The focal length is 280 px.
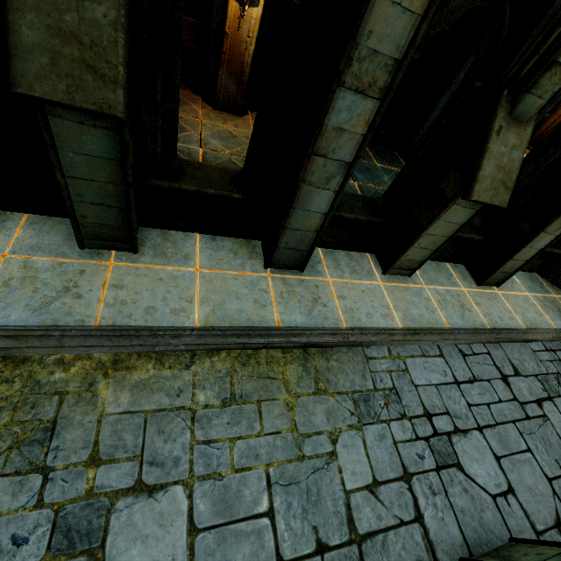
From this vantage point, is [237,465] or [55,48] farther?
[237,465]

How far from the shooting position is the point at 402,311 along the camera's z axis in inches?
199

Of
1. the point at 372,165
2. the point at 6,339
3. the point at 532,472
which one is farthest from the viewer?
the point at 372,165

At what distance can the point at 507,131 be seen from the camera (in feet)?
12.3

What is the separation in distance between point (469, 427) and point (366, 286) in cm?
269

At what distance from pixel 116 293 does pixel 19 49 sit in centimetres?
238

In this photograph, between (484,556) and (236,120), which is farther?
(236,120)

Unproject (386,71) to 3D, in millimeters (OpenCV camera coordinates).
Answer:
(1079, -2135, 2865)

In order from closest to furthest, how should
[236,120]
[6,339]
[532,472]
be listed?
1. [6,339]
2. [532,472]
3. [236,120]

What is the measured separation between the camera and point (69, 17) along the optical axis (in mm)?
2121

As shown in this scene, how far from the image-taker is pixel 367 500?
10.9ft

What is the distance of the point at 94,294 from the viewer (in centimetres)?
344

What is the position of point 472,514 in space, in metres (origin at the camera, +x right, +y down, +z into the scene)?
(2.48, 3.01, 3.61)

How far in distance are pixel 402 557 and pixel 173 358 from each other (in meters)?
3.44

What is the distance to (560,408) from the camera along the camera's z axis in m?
5.27

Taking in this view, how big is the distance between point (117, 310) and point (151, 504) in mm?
2063

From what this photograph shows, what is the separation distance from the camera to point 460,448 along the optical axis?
411cm

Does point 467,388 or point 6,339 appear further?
point 467,388

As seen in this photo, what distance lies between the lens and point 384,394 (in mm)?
4246

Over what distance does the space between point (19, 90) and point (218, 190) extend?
2.20 m

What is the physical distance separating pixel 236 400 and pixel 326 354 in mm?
1553

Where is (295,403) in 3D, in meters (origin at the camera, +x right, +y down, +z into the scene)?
(0.20, 1.64, 3.73)

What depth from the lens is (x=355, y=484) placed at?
338cm
